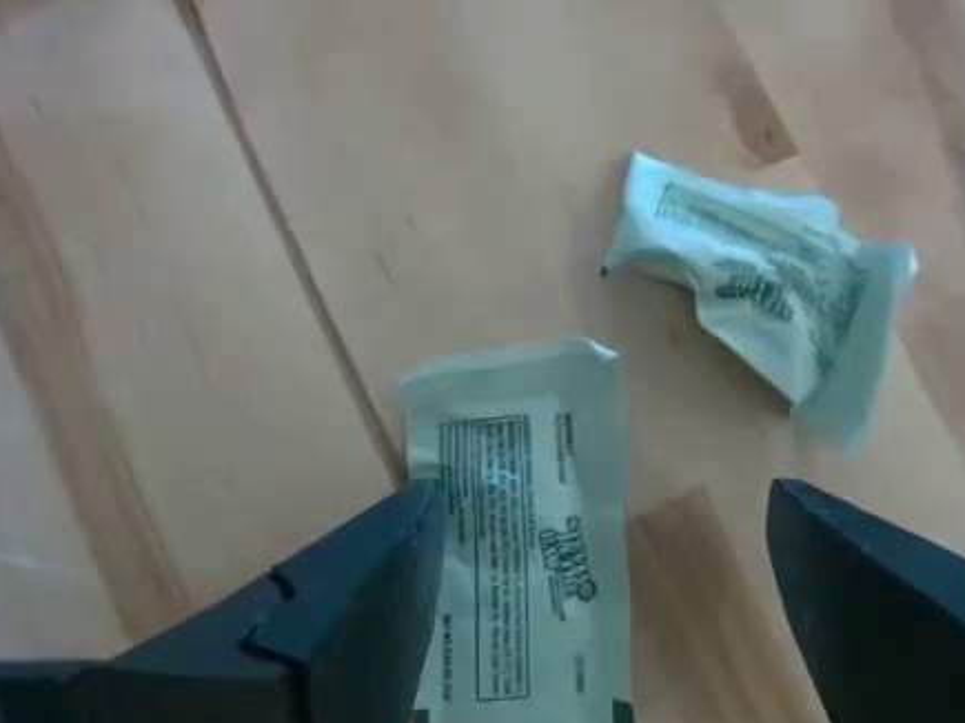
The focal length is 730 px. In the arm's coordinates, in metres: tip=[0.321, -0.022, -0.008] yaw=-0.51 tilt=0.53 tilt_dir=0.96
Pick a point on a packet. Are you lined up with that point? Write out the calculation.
Packet: at (517, 411)
Where the gripper would land: (622, 521)
Gap right in the image ≈ -0.016 m
Gap up in the image ≈ 0.016 m
Image right, in the arm's axes = (cos(yaw), sin(yaw)) = (cos(-0.51), sin(-0.51)) = (0.873, -0.488)
Image up, in the arm's axes = (-sin(yaw), cos(yaw)) = (0.488, 0.873)
Move = gap right × image right + gap up × image up = -0.016 × (0.873, -0.488) + 0.016 × (0.488, 0.873) = (-0.006, 0.022) m
Target = tip + move = (0.321, -0.022) + (-0.006, 0.022) = (0.315, 0.000) m
Length of the move = √((-0.006)² + 0.022²) = 0.023 m
Lined up (within 0.02 m)? 0.023 ≥ 0.02, so no
